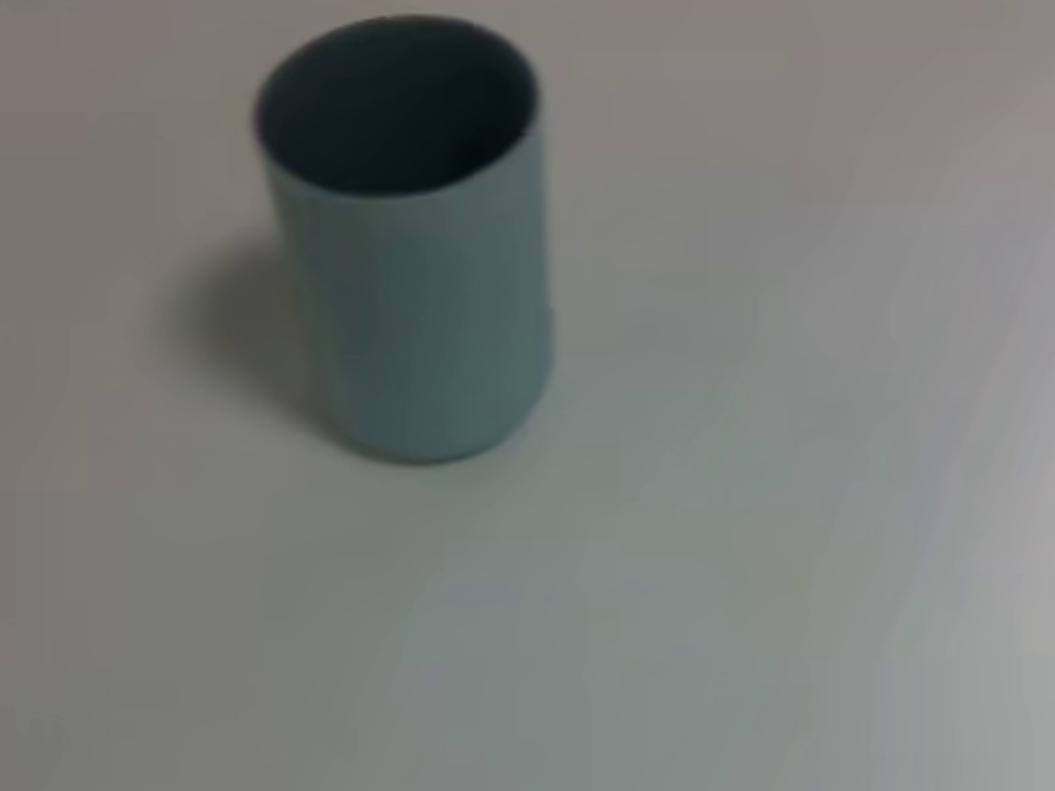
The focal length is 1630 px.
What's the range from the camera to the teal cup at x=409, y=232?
Approximately 38.1 centimetres.
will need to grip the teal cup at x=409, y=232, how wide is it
Looks like 6.7 centimetres.
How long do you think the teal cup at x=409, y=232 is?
I make the teal cup at x=409, y=232 about 11.3 centimetres.
